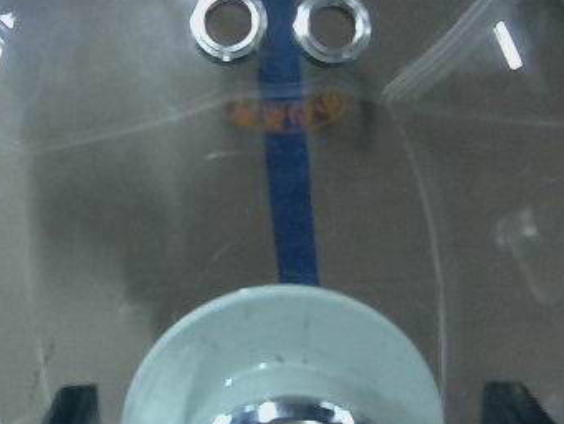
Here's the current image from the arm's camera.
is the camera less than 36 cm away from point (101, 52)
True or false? true
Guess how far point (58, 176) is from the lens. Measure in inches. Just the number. 7.3
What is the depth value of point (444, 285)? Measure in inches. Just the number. 7.8
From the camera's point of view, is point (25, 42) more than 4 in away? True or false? true
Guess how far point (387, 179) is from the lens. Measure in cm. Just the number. 19.2
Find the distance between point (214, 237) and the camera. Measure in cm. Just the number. 19.2
